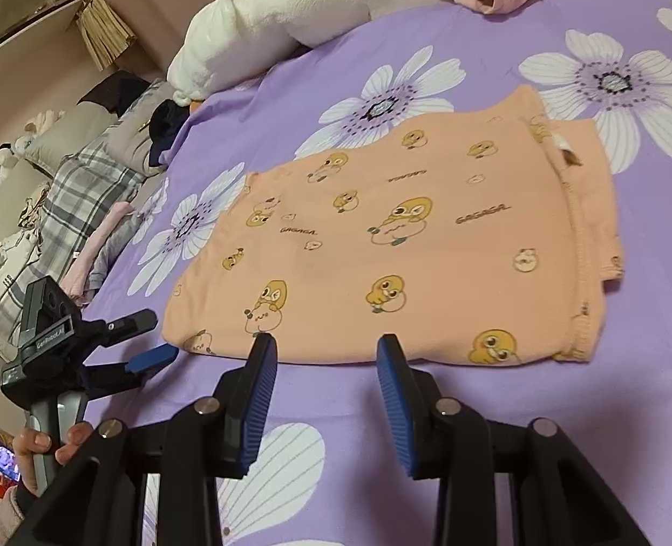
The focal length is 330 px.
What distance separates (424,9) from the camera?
41.5 centimetres

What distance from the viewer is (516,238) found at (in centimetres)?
15.2

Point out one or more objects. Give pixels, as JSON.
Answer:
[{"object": "purple flowered bedspread", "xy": [651, 420]}]

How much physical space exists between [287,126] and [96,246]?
48.2cm

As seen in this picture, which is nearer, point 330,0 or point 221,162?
point 330,0

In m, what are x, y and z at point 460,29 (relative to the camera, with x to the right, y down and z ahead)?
(0.182, -0.347, 0.358)

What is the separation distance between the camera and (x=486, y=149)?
0.737 ft

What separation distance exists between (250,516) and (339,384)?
99 mm

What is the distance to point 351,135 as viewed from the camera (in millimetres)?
375

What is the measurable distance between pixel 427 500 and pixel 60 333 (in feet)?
0.84

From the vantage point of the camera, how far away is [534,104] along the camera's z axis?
8.28 inches

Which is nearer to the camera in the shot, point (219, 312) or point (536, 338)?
point (536, 338)

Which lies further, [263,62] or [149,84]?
[149,84]

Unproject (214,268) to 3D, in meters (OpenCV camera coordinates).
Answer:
(-0.118, -0.004, 0.308)

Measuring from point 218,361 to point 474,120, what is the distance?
303 millimetres

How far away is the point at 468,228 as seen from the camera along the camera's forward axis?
0.585 ft

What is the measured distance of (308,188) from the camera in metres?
0.32

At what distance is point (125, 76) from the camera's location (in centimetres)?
119.5
